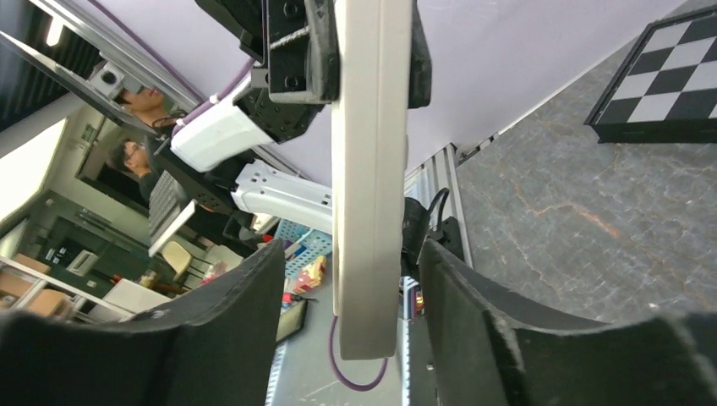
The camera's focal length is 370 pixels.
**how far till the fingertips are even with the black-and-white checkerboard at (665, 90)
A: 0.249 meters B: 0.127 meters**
A

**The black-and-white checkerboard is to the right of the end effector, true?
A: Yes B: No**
A

